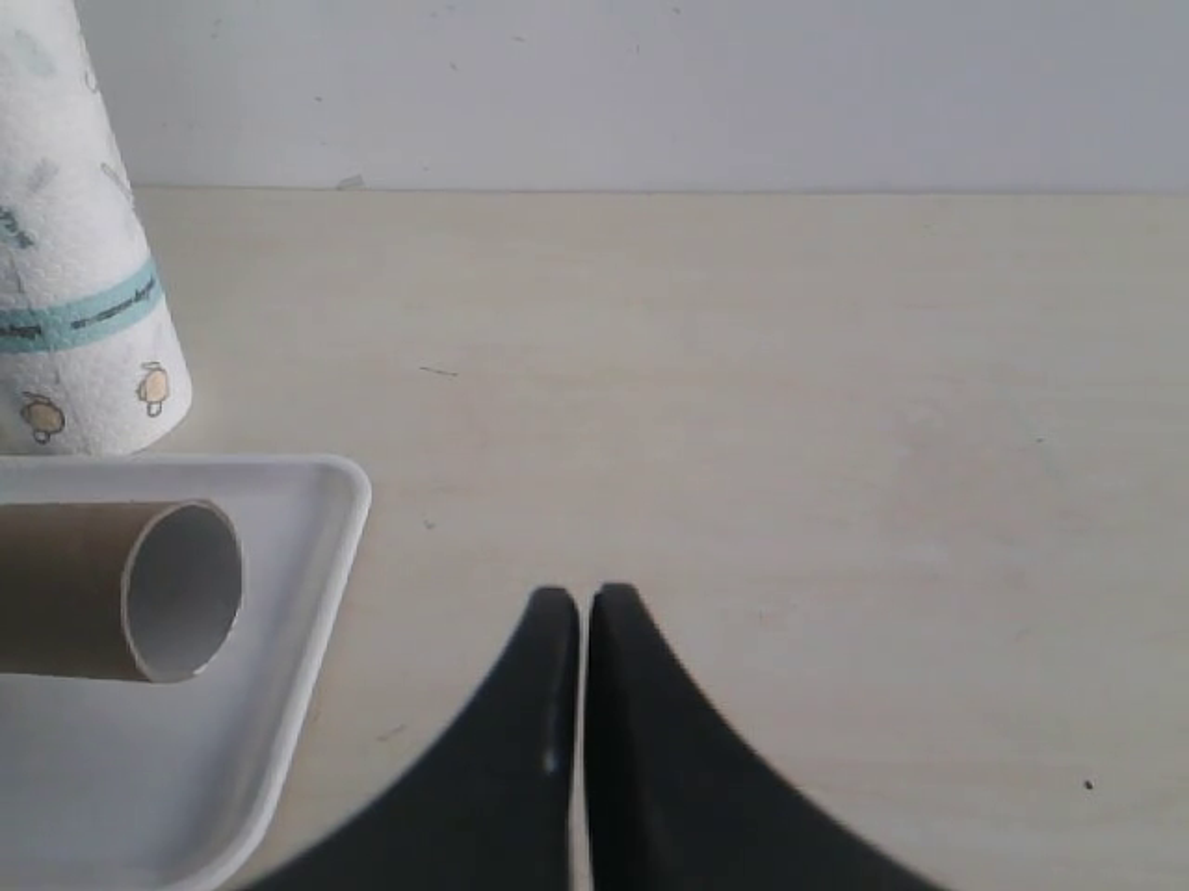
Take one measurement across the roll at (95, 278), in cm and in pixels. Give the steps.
Real size ≈ 16.0 cm
Edge pixels: (95, 80), (95, 453)
Size in pixels = 453 − 80 = 373 px
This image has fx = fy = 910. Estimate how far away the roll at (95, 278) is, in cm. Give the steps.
Depth = focal length × real size ÷ size in pixels = 910 × 16.0 ÷ 373 = 39.0 cm
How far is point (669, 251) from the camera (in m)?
0.585
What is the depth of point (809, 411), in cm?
44.4
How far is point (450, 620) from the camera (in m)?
0.343
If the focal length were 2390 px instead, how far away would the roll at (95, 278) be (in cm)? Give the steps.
Depth = focal length × real size ÷ size in pixels = 2390 × 16.0 ÷ 373 = 102.5 cm
